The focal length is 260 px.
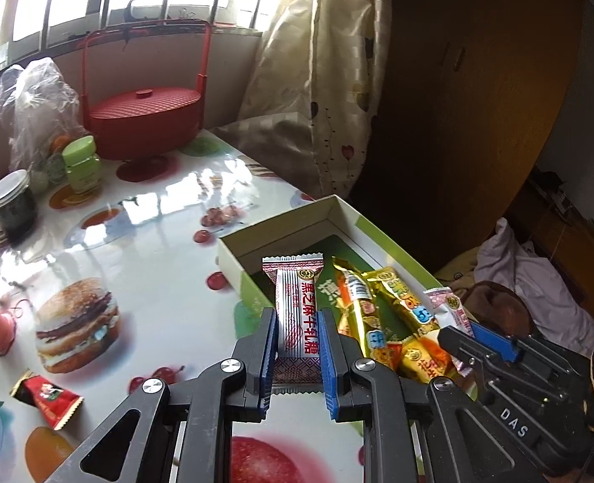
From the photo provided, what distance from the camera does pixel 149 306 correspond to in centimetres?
18.1

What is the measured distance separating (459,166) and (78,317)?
972 millimetres

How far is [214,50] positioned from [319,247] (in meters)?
0.599

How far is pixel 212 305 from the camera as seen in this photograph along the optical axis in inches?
7.77

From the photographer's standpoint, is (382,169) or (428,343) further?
(382,169)

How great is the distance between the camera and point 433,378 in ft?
0.216

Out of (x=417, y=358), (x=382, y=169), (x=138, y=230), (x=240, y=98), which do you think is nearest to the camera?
(x=417, y=358)

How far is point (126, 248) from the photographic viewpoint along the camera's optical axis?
8.44 inches

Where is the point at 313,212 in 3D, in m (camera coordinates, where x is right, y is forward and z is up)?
(0.018, 0.276, 0.031)

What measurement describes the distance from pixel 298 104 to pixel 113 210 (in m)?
0.545

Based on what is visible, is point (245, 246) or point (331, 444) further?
point (245, 246)

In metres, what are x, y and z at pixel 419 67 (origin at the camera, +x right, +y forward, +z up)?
(0.383, 0.601, 0.549)

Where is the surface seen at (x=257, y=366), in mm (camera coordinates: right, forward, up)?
(-13, 77, -41)

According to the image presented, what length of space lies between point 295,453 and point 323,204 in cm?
23.7

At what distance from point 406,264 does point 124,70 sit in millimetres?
622

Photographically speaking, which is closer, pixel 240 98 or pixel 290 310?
pixel 290 310

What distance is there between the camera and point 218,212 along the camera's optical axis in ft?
0.915

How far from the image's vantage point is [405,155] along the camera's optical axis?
2.659 ft

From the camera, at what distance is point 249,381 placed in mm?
72

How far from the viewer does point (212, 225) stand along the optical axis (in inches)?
10.29

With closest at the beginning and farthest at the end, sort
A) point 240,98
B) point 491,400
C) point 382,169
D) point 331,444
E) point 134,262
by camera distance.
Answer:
1. point 491,400
2. point 331,444
3. point 134,262
4. point 240,98
5. point 382,169

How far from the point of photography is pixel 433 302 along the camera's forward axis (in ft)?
0.562

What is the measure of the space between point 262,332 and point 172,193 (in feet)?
0.831
